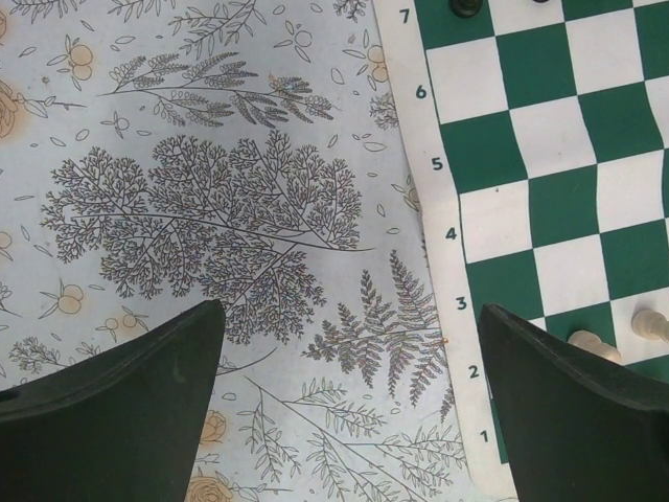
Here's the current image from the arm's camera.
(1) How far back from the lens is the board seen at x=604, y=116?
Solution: 0.223 metres
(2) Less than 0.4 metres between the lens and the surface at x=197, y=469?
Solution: yes
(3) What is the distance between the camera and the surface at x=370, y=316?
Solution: 0.232 metres
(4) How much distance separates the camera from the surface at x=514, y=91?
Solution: 0.223 metres
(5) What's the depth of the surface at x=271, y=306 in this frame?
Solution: 0.231 metres
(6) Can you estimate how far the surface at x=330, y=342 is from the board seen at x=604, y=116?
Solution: 0.183 metres
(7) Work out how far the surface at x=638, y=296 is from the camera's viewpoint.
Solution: 0.231 metres
